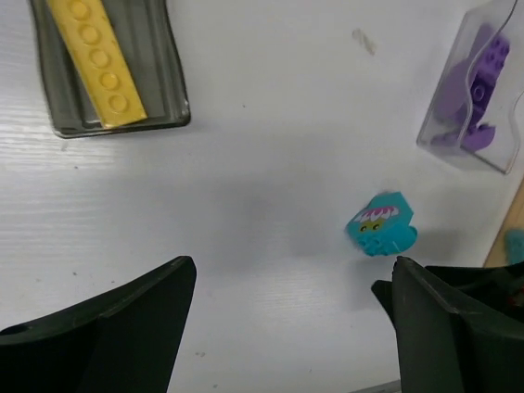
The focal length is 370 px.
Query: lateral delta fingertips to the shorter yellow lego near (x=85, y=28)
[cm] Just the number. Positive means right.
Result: -13.7
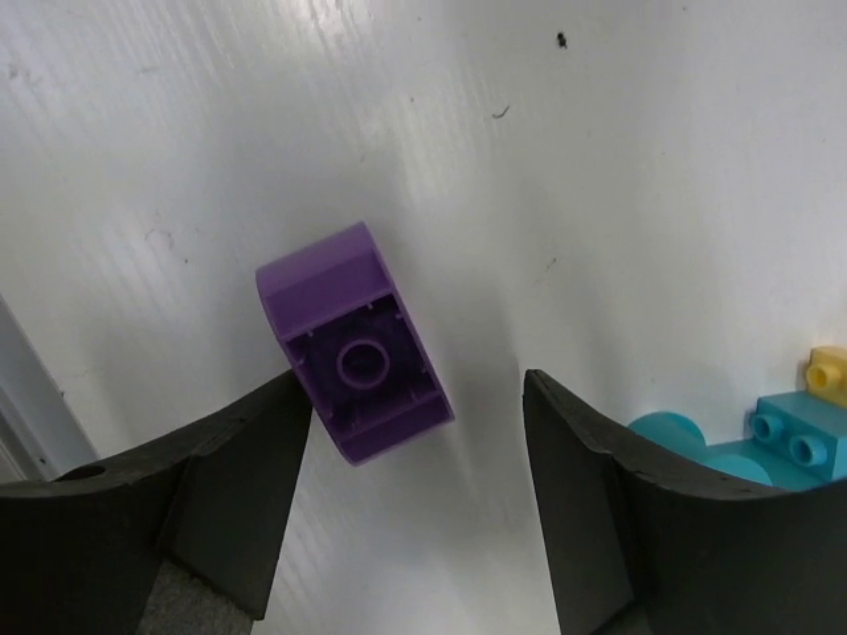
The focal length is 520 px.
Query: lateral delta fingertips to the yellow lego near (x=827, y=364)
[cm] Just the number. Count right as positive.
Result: 13.9
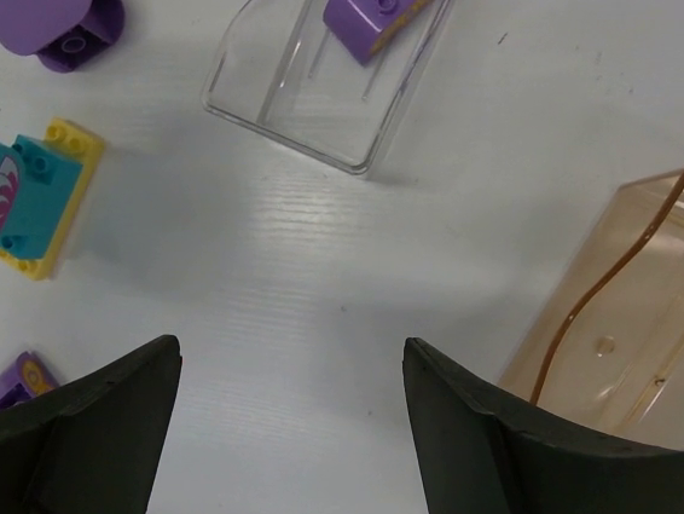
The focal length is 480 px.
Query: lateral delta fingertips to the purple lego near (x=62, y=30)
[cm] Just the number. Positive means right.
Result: -12.5
